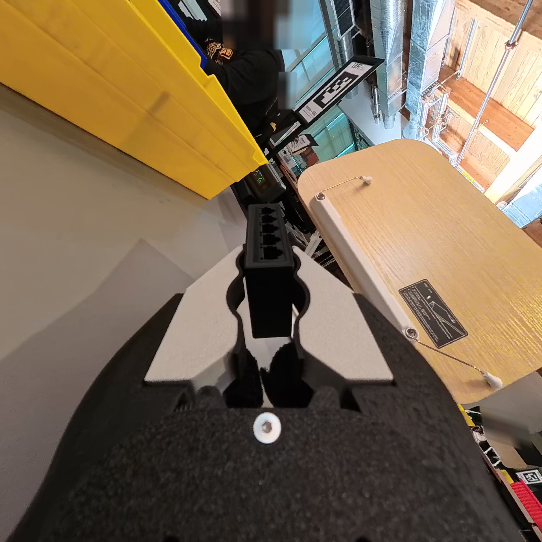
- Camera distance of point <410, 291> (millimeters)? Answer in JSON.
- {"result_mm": 263}
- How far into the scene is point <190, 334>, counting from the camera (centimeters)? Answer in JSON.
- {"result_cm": 7.6}
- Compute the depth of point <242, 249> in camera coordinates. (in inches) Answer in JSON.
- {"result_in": 5.0}
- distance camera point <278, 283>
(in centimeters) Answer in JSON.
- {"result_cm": 11.2}
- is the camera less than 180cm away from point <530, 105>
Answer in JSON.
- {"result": false}
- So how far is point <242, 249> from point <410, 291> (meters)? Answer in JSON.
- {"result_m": 0.227}
